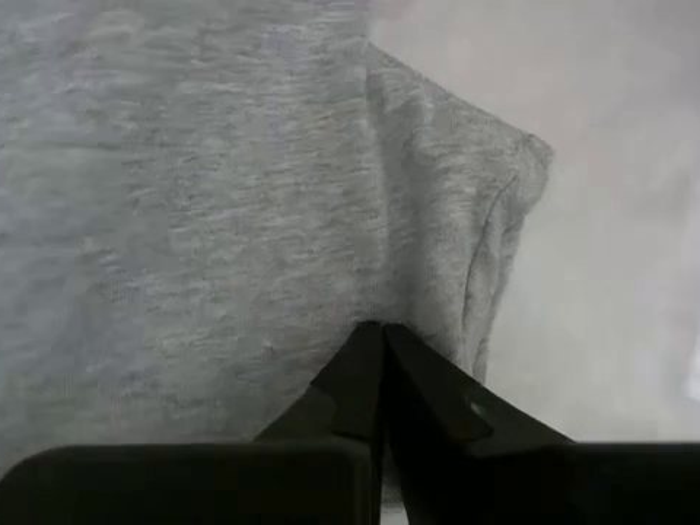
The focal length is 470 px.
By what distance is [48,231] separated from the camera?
3.65 inches

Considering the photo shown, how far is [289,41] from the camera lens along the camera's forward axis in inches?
4.17

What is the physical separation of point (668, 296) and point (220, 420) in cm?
11.7

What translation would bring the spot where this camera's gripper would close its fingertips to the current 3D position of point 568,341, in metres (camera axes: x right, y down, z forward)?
(0.047, 0.000, 0.008)

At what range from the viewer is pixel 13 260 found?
0.091 meters

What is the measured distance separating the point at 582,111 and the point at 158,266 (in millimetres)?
109

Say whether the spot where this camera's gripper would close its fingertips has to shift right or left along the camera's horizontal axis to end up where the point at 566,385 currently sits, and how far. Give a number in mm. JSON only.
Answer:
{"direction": "right", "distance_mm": 47}

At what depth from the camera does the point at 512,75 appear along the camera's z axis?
118 mm

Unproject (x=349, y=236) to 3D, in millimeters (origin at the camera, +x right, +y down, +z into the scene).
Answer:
(0, -6, 106)

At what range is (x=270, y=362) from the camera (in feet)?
0.332

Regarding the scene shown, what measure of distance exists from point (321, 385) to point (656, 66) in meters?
0.123

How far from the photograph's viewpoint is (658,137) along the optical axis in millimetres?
127

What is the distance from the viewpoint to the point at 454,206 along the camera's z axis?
0.106 meters

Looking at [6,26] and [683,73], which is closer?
[6,26]

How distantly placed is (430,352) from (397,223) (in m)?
0.031

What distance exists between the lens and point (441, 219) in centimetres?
10.5

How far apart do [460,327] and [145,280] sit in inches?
2.68

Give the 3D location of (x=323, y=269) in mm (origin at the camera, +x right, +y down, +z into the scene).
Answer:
(-6, 1, 104)

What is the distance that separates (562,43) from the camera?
0.395 feet

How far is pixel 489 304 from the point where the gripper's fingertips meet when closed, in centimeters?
2.8

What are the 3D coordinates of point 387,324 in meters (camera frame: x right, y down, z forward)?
(0.008, 0.014, 0.106)

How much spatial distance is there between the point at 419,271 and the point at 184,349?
0.053 m
